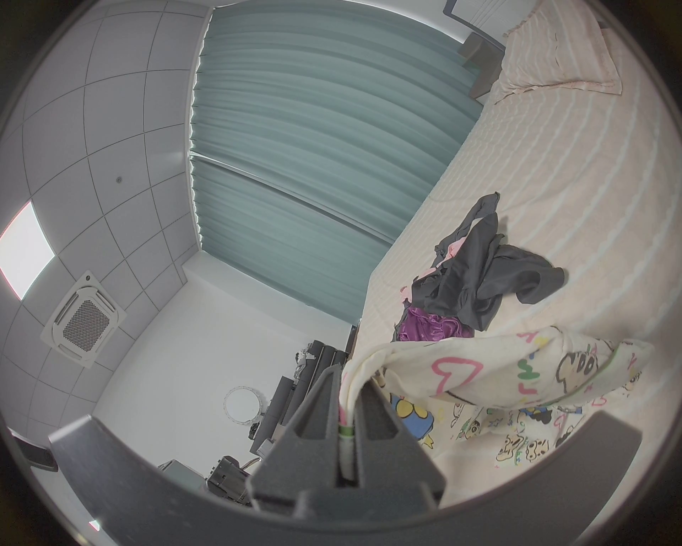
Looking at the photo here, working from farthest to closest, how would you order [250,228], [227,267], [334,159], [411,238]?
1. [227,267]
2. [250,228]
3. [334,159]
4. [411,238]

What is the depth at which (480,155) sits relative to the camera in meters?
0.589

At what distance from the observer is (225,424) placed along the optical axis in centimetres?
165.9

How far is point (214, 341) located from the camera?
2.265m

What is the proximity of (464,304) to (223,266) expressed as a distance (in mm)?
3154

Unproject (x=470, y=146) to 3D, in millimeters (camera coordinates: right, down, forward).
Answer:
(663, -640, 696)

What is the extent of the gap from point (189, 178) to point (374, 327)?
270.8 centimetres

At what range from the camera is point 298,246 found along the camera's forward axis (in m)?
2.118

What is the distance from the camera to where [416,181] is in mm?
1330

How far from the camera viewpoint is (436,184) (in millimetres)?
1007

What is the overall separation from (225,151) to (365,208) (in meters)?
1.568

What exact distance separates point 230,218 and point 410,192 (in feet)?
6.871

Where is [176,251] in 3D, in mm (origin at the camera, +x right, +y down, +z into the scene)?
(-2412, -312, 2140)

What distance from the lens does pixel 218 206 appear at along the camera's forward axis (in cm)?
199.2

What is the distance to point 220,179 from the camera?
5.661 feet

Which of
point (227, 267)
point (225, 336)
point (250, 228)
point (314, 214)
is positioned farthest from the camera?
point (227, 267)

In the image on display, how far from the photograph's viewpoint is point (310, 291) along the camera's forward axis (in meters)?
2.592

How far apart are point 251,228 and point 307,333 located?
158.5 cm

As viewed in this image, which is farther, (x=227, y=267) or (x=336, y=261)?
(x=227, y=267)

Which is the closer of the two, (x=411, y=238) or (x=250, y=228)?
(x=411, y=238)

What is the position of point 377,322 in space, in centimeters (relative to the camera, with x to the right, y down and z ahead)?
(20.5, 27.3, 99.4)

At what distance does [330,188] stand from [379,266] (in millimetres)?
814

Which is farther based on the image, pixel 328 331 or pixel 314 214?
pixel 328 331
